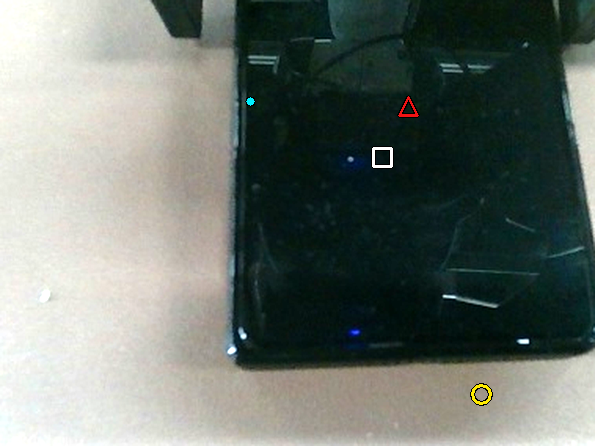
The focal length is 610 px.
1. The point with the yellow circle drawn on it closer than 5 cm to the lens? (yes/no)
no
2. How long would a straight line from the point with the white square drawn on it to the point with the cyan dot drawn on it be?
approx 3.0 cm
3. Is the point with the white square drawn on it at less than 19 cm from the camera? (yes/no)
yes
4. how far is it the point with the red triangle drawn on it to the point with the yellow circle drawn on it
I'd say 5.9 cm.
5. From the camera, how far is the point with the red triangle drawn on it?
Its depth is about 12.4 cm.
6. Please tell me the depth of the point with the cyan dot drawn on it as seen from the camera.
That's 12.7 cm.
